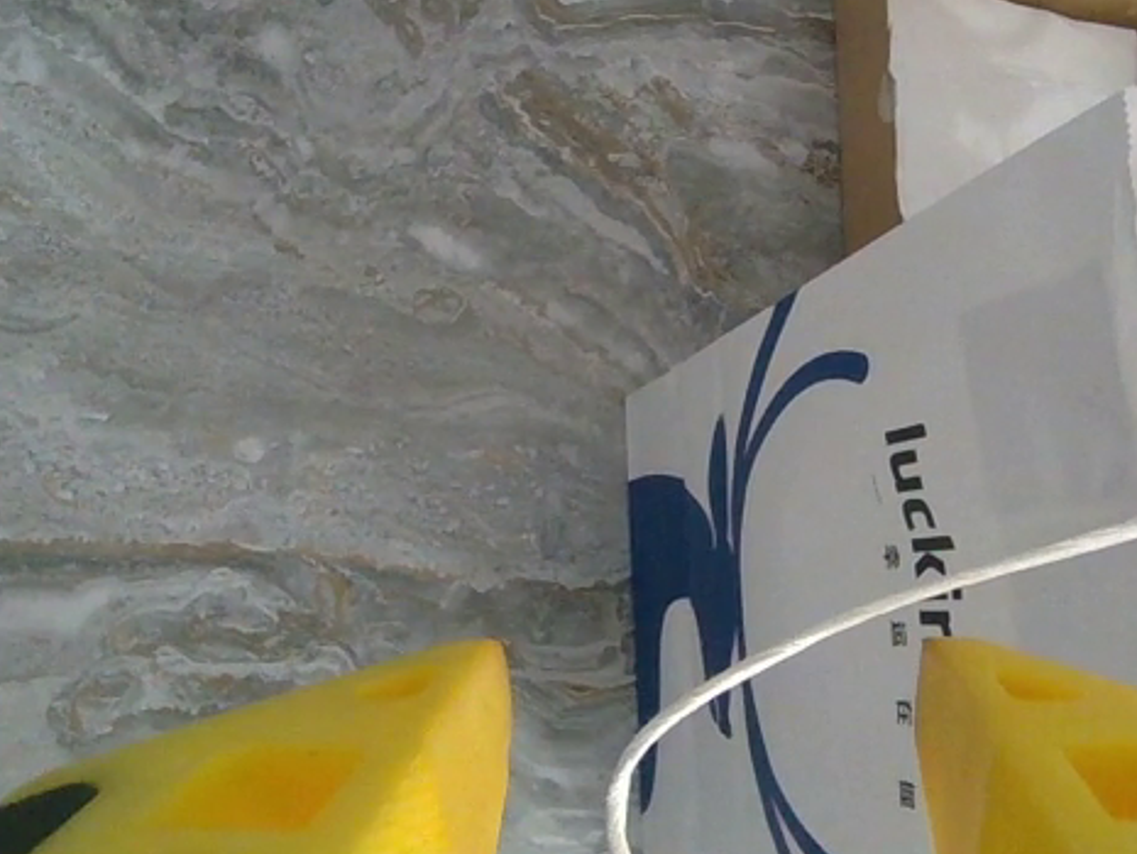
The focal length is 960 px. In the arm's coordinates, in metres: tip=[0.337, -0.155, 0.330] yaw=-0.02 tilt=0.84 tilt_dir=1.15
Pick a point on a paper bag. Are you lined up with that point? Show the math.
Paper bag: at (962, 400)
Going straight down, the gripper lands at: (388, 655)
Offset right in the image ≈ 0.088 m
Offset up in the image ≈ 0.054 m
Image right, in the arm's axes = (cos(yaw), sin(yaw)) = (cos(-0.02), sin(-0.02)) = (1.000, -0.020)
Image up, in the arm's axes = (-sin(yaw), cos(yaw)) = (0.020, 1.000)
Move = offset right · image right + offset up · image up = 0.088 · (1.000, -0.020) + 0.054 · (0.020, 1.000) = (0.089, 0.052) m
Goal = tip + move = (0.337, -0.155) + (0.089, 0.052) = (0.426, -0.103) m
Length of the move = √(0.089² + 0.052²) = 0.103 m
Lined up (within 0.02 m)? 0.103 ≥ 0.02, so no
